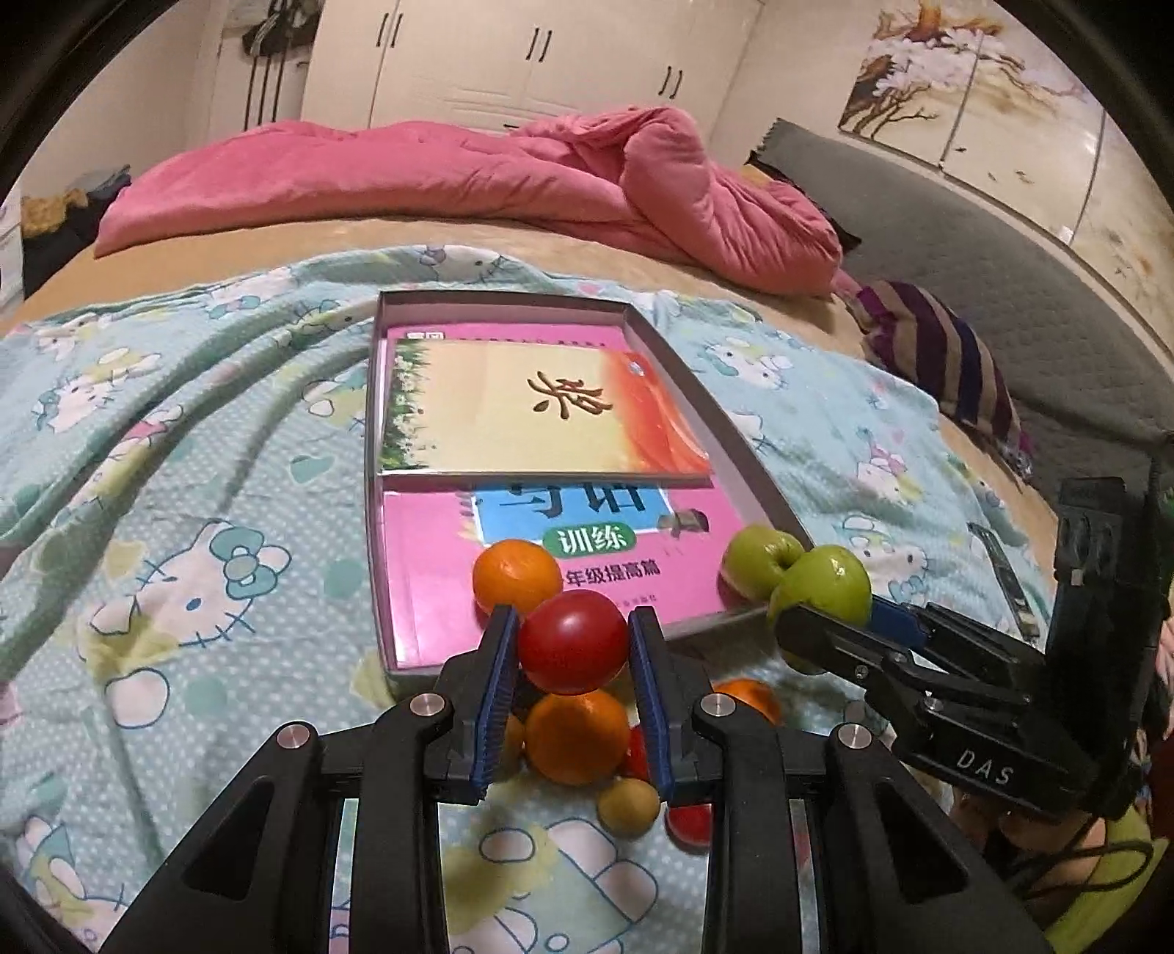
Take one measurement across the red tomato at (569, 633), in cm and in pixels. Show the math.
Real size ≈ 2.7 cm
Edges: (553, 596), (594, 690)
Size in pixels = √((594 − 553)² + (690 − 596)²) = 103 px
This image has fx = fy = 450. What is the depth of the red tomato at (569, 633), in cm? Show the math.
Distance = focal length × real size / size in pixels = 450 × 2.7 / 103 = 11.8 cm
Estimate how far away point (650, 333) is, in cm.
36.7
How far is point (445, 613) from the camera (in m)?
0.187
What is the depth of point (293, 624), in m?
0.156
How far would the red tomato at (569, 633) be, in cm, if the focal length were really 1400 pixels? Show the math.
Distance = focal length × real size / size in pixels = 1400 × 2.7 / 103 = 36.7 cm
